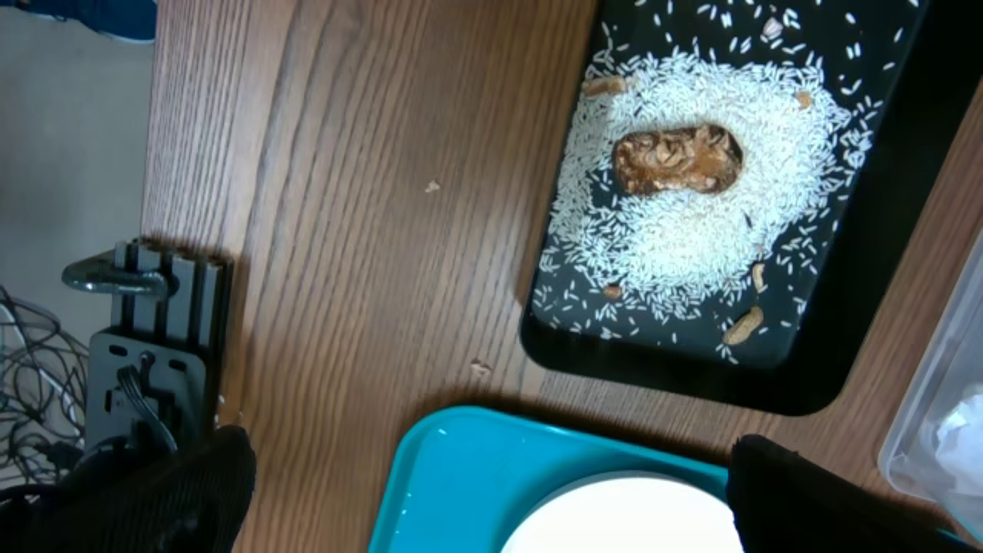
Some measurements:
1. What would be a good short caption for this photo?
Carved brown object on scattered white grains
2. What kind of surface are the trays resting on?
They are resting on a brown surface with a visible wood grain.
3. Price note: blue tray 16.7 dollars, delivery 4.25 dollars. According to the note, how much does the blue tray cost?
The blue tray costs 16.7 dollars.
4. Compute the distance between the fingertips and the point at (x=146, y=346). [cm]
~28.3 cm.
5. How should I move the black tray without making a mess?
Keep it level and lift it slowly with support on both sides, so the loose white grains don't slide or spill.
